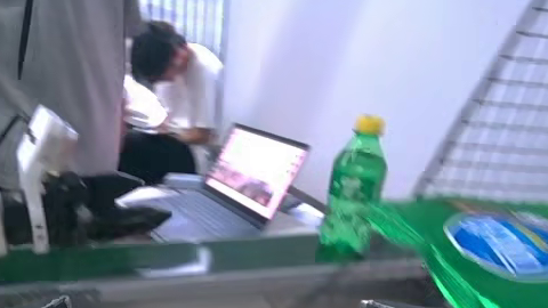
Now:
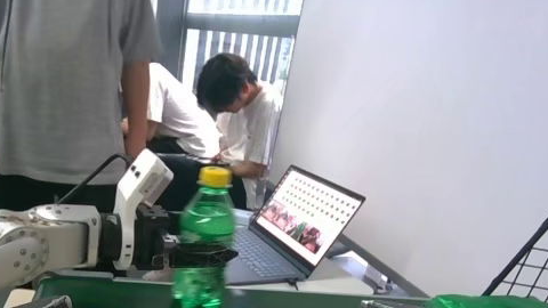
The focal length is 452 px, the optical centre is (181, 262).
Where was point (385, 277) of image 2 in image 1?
hidden
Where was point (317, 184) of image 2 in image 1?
[263, 138]
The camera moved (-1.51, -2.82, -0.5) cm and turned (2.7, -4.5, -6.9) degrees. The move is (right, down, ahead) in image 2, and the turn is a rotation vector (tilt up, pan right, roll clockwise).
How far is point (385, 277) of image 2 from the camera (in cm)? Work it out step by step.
Same point in image 1: hidden, so can't triangulate
Depth by eye ≈ 102.1 cm
